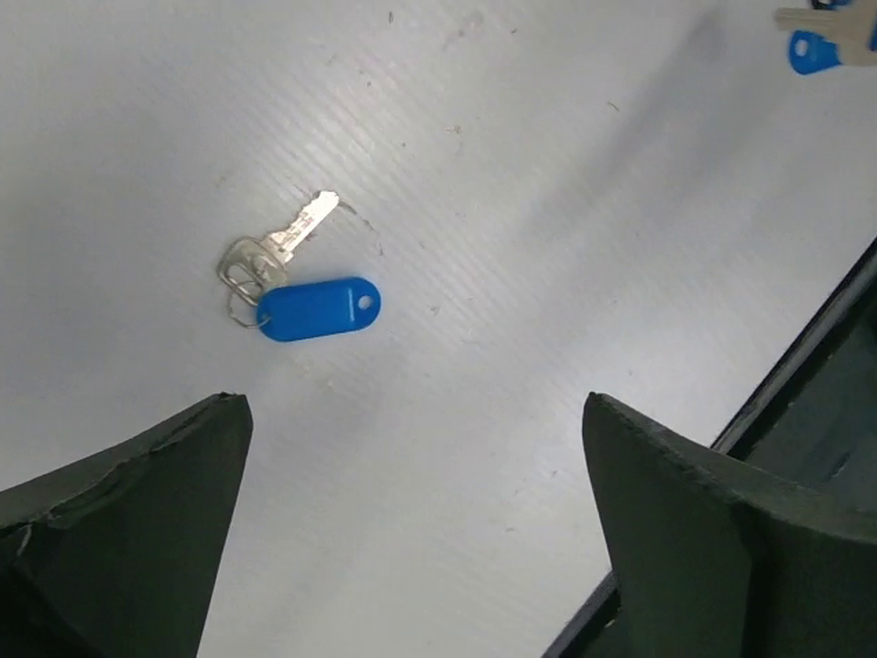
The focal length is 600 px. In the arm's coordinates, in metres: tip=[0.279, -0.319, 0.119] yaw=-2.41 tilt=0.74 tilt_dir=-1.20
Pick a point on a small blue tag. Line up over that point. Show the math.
Small blue tag: at (332, 307)
Going straight down, the gripper lands at: (347, 339)
Error right in the image: about -0.006 m
Error up in the image: about 0.014 m
Image right, in the arm's axes = (cos(yaw), sin(yaw)) = (cos(-2.41), sin(-2.41)) = (-0.744, -0.668)
Image up, in the arm's axes = (-sin(yaw), cos(yaw)) = (0.668, -0.744)
Move = error right * image right + error up * image up = -0.006 * (-0.744, -0.668) + 0.014 * (0.668, -0.744) = (0.014, -0.006) m
Goal = tip + move = (0.279, -0.319) + (0.014, -0.006) = (0.293, -0.325) m
Length of the move = sqrt(0.014^2 + (-0.006)^2) = 0.015 m
Lined up to begin with (within 0.02 m)? 0.015 < 0.02, so yes
